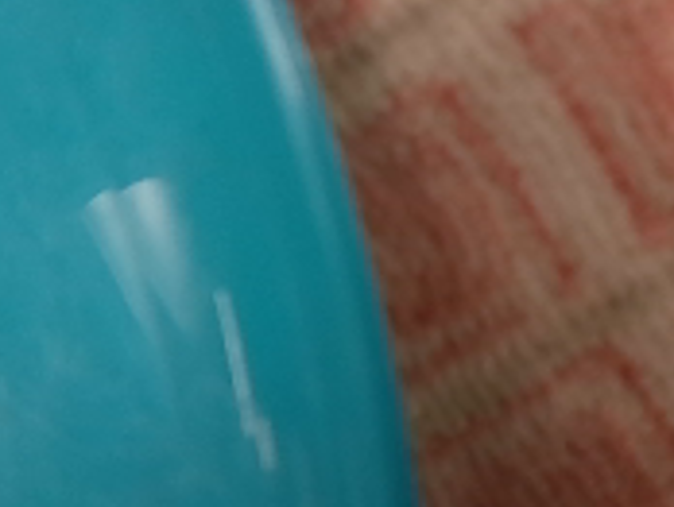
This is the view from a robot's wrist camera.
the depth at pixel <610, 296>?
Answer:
7.3 centimeters
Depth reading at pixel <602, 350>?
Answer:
7.4 centimeters
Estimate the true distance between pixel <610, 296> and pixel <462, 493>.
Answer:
1.6 centimeters
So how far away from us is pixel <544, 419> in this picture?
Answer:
7.5 centimeters
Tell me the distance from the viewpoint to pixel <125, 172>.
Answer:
7.7 centimeters
